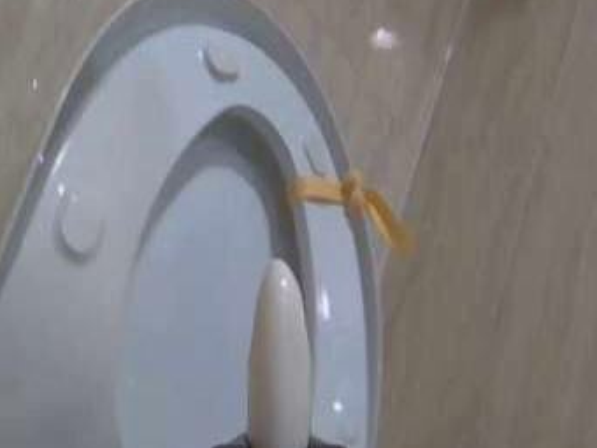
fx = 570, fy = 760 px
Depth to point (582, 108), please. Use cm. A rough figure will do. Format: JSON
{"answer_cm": 94}
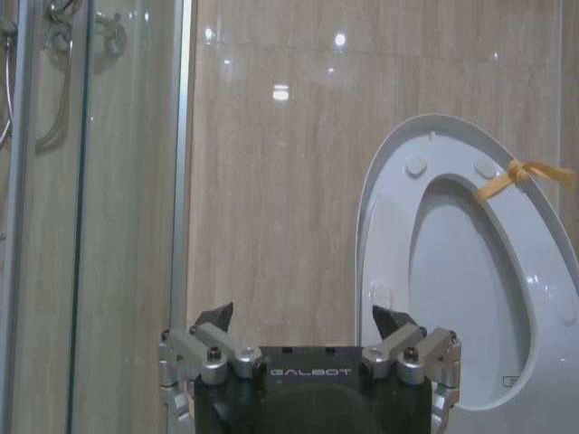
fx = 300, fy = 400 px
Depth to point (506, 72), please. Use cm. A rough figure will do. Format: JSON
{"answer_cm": 85}
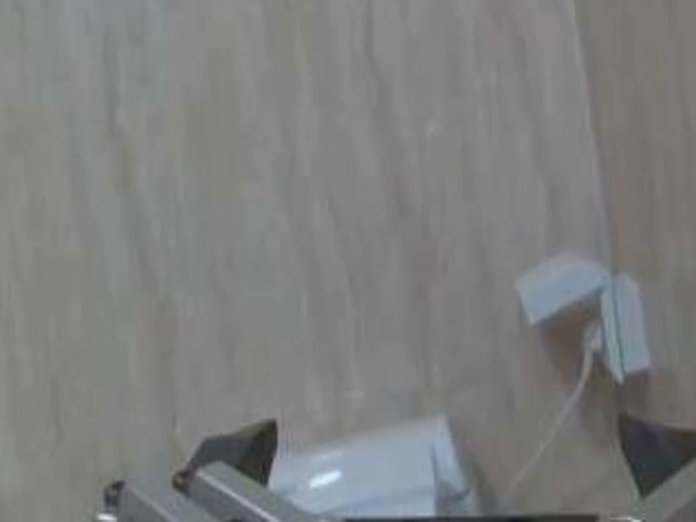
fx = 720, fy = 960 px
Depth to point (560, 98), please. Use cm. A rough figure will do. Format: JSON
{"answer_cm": 101}
